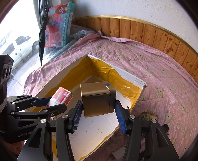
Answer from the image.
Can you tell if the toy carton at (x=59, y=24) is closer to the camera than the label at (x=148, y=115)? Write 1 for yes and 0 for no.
0

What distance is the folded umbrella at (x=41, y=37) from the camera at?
44.6 centimetres

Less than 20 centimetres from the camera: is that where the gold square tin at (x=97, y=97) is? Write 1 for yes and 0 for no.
1

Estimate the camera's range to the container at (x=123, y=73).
20.0 centimetres

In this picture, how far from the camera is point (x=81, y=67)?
28.1 centimetres

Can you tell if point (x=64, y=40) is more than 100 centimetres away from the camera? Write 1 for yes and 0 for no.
0

